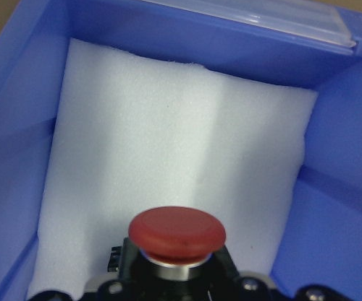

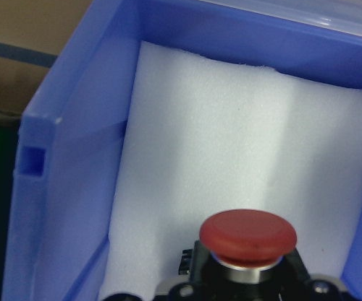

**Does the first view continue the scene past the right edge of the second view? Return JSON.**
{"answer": "yes"}

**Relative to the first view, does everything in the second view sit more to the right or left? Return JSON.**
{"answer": "right"}

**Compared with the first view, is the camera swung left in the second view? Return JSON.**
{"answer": "yes"}

